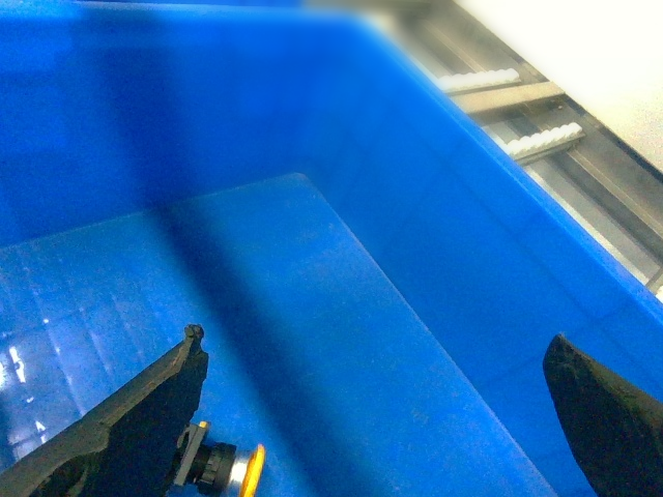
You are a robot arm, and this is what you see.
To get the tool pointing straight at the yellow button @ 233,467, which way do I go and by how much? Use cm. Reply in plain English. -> 6.8 cm to the left and 14.6 cm down, roughly.
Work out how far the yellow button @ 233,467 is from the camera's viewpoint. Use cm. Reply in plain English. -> Its depth is about 22.8 cm.
